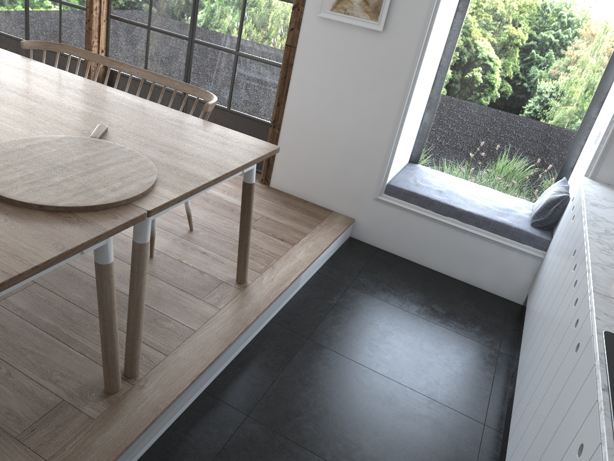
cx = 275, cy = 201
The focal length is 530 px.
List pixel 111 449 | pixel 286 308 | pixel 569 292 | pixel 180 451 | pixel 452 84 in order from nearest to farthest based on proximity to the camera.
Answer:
pixel 111 449
pixel 180 451
pixel 569 292
pixel 286 308
pixel 452 84

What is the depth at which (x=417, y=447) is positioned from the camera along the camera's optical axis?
216 cm

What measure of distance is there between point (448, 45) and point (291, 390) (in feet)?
8.31

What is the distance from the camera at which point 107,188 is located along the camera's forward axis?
68.1 inches

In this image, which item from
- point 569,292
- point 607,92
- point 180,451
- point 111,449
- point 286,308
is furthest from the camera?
point 607,92

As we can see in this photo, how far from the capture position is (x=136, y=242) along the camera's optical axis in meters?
1.84

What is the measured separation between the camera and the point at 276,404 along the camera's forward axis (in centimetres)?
223

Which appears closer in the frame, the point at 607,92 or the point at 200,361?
the point at 200,361

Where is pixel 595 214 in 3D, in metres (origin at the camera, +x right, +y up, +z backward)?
(1.45, -0.06, -2.41)

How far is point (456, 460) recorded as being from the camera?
7.02 feet

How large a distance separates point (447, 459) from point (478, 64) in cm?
251

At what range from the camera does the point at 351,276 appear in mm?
3254

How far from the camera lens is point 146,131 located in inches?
91.4

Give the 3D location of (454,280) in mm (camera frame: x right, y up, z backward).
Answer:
(1162, -506, -3446)

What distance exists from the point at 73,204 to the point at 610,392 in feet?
5.00

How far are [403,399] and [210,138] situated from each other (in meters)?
1.47

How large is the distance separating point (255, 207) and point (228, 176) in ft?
4.79

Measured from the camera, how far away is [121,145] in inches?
81.9

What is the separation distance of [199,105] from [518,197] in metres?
2.45

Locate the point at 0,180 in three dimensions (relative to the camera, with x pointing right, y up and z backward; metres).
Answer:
(-0.86, 0.07, -1.65)

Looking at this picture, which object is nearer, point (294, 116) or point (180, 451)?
point (180, 451)

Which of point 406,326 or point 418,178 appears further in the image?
point 418,178

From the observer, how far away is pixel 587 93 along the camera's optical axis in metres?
3.32
